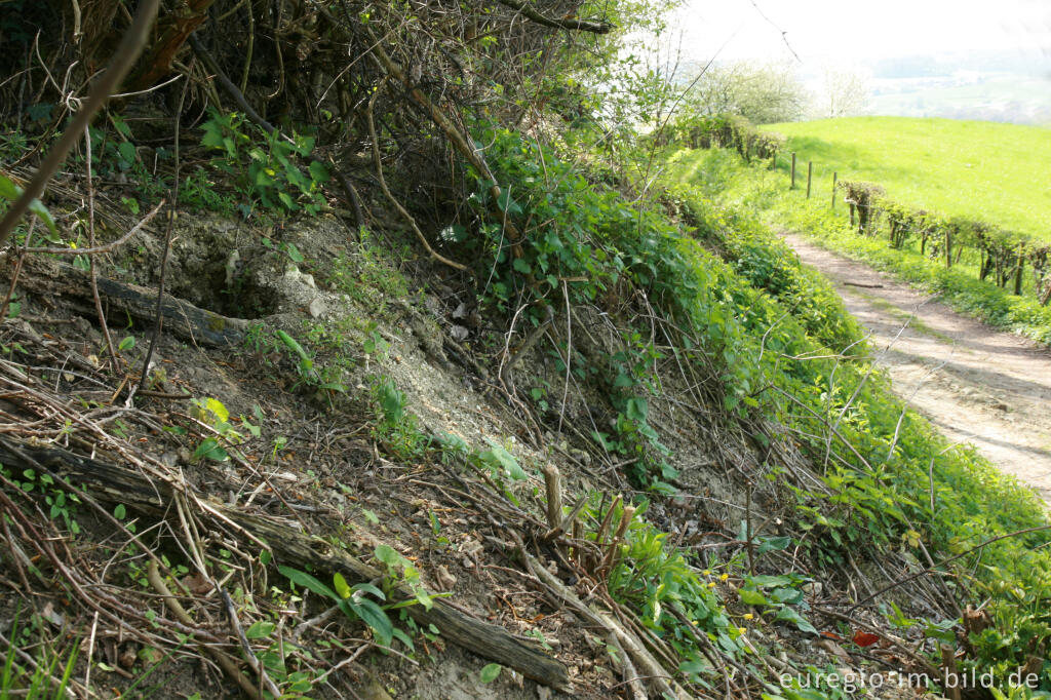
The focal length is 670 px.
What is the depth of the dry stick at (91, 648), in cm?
166.7
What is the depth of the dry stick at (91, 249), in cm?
179.5
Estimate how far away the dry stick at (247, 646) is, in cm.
181.6
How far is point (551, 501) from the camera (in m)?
2.887
